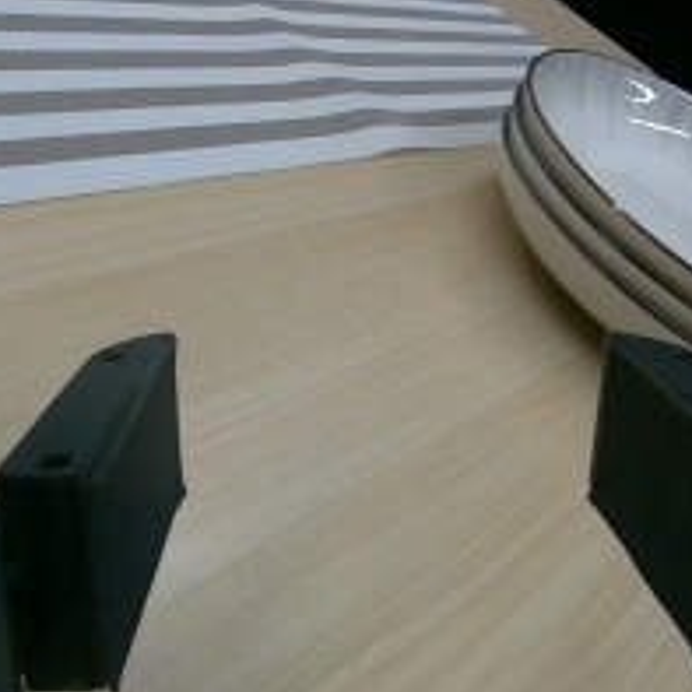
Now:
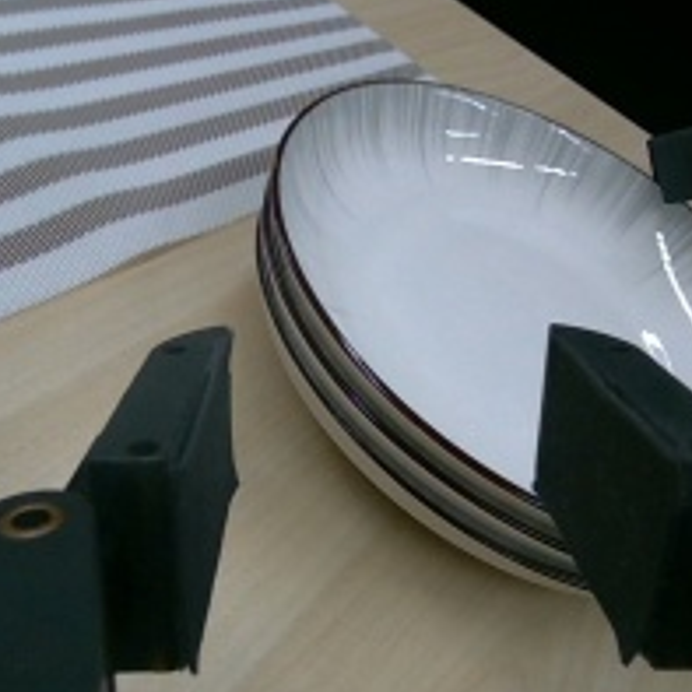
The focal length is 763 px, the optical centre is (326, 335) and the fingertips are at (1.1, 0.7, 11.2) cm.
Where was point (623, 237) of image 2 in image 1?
out of view
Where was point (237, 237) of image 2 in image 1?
[468, 155]
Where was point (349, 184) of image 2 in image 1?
[560, 121]
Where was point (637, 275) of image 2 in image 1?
out of view
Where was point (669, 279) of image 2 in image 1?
out of view
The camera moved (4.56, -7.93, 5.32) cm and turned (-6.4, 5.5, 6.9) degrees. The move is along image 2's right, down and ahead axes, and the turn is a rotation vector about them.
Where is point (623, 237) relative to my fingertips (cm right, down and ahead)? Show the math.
In image 1: out of view, so can't triangulate
Depth by eye ≈ 28.0 cm
Right of the camera = (x − centre x) × depth ÷ focal length = (623 − 326) × 28.0 ÷ 763 = 10.9 cm
Down from the camera = (y − centre y) × depth ÷ focal length = (237 − 335) × 28.0 ÷ 763 = -3.6 cm
From the fingertips = (right, down, depth) − fingertips = (10.9, -3.6, 28.0) − (1.1, 0.7, 11.2) = (9.8, -4.3, 16.8) cm
Is that point where the fingertips would close? no
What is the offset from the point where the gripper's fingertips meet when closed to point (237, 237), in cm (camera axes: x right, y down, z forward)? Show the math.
In image 1: (468, 155)
Lens distortion: small
Corrected for the turn = (468, 155) rotated by (6.4, -5.5, -6.9) degrees = (369, 53)
Disparity in y = 53 − 237 = -184 px
Pixels from centre = 53 − 335 = -282 px
Depth = (focal length × move down − pixels from centre × move ahead) ÷ disparity = (763 × (-7.93) − (-282) × 5.32) ÷ (-184) = (-6050.59 − (-1500.24)) ÷ (-184) = -4550.35 ÷ (-184) = 24.7 cm
Right of the camera = (x − centre x) × depth ÷ focal length = (237 − 326) × 24.7 ÷ 763 = -2.9 cm
Down from the camera = (y − centre y) × depth ÷ focal length = (237 − 335) × 24.7 ÷ 763 = -3.2 cm
From the fingertips = (right, down, depth) − fingertips = (-2.9, -3.2, 24.7) − (1.1, 0.7, 11.2) = (-4.0, -3.9, 13.5) cm
Is that point where the fingertips would close? no
